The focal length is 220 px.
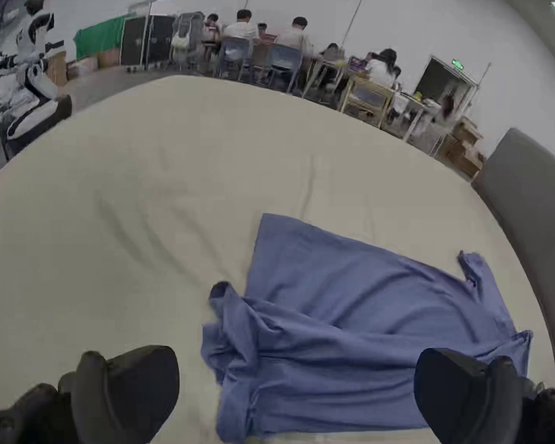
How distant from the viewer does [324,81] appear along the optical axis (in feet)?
12.183

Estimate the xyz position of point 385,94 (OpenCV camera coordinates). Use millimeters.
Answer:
(1196, -1523, 2083)

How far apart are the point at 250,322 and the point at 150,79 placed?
14.120 feet

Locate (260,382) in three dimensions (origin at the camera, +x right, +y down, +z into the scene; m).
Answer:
(-0.022, 0.164, 0.185)

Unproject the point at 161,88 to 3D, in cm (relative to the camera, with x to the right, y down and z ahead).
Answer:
(-55.4, -63.4, 83.5)

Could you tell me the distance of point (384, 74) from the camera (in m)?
1.984

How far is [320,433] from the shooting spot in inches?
6.09

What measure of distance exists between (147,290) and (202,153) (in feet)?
1.086

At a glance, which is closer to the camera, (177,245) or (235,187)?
(177,245)

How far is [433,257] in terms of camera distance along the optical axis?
1.308ft

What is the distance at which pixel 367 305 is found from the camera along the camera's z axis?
11.01 inches

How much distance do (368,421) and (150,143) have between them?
2.161 ft

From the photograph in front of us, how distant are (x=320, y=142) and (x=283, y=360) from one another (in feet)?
2.020

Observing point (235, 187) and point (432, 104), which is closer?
point (235, 187)

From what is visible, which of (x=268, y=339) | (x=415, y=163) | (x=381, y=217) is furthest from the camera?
(x=415, y=163)

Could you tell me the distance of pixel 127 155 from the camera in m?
0.415

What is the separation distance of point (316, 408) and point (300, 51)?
3.150 m

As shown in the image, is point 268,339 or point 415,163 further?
point 415,163

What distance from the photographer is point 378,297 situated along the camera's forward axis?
0.293m

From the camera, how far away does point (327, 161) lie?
0.569m

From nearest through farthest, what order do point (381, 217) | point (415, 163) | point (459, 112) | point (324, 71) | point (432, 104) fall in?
point (381, 217) < point (415, 163) < point (432, 104) < point (324, 71) < point (459, 112)

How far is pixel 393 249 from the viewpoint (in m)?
0.383

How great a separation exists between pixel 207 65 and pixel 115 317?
404.2cm
